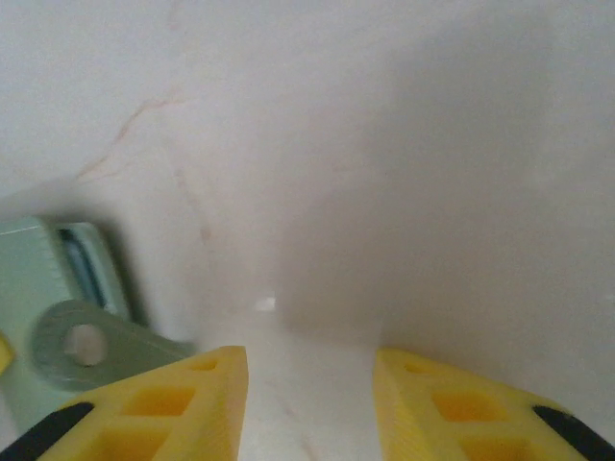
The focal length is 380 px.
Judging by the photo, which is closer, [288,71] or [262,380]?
[288,71]

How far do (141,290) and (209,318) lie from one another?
2.4 centimetres

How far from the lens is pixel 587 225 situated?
69 mm

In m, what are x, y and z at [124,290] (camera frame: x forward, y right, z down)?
(0.118, -0.057, 0.019)

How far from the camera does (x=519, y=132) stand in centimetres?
6.8

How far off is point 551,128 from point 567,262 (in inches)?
1.02

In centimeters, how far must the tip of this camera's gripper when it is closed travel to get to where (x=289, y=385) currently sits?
1.7

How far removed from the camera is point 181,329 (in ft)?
0.376

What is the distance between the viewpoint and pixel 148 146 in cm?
9.7

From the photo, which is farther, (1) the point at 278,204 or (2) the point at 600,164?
(1) the point at 278,204

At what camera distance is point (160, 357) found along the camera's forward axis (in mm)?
108

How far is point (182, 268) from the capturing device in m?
0.106

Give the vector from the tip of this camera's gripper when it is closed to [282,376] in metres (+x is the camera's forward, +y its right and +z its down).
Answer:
(0.012, -0.008, 0.007)

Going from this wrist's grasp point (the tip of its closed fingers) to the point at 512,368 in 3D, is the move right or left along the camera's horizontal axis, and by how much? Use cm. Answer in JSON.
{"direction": "right", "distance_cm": 4.4}

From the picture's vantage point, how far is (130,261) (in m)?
0.113

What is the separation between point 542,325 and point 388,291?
0.032 m

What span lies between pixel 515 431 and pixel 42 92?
13.4cm

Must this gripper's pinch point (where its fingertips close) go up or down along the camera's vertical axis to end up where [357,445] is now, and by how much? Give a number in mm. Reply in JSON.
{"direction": "down", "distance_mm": 26}

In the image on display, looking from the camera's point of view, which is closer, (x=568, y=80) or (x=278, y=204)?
(x=568, y=80)

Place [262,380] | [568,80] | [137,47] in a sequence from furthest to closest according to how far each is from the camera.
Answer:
[262,380] → [137,47] → [568,80]

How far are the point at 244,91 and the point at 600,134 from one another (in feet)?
0.224

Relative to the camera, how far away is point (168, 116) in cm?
9.2

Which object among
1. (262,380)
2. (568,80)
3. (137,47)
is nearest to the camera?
(568,80)

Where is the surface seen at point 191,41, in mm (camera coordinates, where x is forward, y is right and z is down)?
(84, -26, -42)

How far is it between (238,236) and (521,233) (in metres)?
0.063

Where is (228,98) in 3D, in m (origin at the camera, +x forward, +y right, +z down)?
(0.085, -0.018, -0.030)

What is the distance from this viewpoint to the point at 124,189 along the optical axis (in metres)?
0.105
